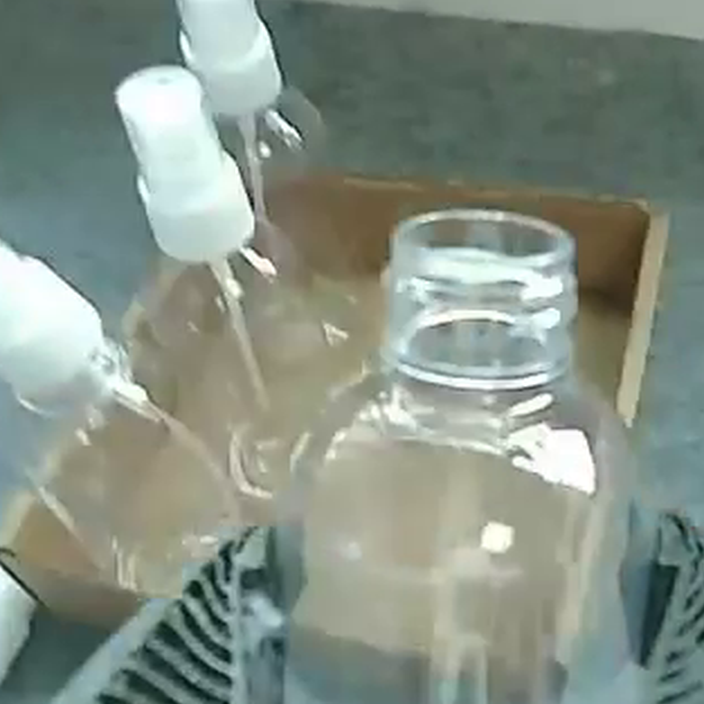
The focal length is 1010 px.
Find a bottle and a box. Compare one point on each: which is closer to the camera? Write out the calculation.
Bottle: pixel (462, 565), depth ≈ 12.2 cm
Box: pixel (617, 232), depth ≈ 33.0 cm
Depths: 12.2 < 33.0
Closer: bottle
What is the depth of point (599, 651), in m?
0.127
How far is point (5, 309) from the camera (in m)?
0.192
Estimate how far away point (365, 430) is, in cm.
12.9
